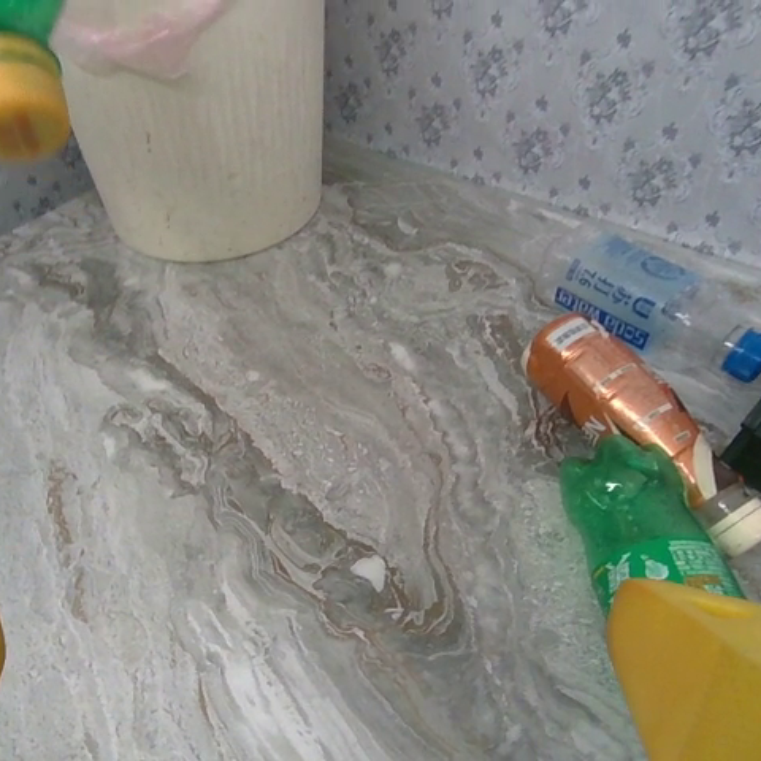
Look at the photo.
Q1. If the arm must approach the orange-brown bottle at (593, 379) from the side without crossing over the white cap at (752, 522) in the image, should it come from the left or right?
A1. left

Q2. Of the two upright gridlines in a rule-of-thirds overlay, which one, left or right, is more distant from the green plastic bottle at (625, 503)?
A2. left

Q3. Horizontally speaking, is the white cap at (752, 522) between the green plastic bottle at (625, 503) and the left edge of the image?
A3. no

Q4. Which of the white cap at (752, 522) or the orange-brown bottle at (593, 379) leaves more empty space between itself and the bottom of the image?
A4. the orange-brown bottle

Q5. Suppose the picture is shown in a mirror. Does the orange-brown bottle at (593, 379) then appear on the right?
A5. no

